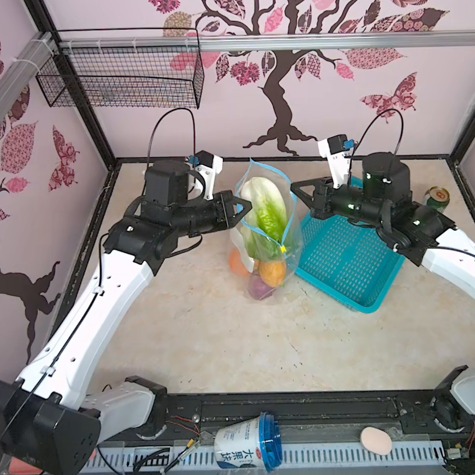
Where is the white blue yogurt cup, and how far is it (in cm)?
(258, 441), 65.4 cm
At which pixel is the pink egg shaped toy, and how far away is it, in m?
(378, 442), 0.717 m
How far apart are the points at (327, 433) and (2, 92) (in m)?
0.964
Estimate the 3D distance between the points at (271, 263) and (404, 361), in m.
0.379
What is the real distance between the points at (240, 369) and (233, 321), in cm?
11.2
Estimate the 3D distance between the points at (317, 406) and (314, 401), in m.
0.011
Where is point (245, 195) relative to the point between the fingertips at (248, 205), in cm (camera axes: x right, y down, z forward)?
-0.8, -1.9, 4.2
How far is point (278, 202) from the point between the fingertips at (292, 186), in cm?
6.1
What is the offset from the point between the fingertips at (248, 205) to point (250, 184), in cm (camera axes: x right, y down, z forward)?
0.2, -4.3, 5.2
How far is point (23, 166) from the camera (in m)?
0.846
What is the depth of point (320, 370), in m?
0.823
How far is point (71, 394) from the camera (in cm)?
40.2
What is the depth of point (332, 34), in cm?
94.1
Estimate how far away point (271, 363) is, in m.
0.835
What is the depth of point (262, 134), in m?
1.216
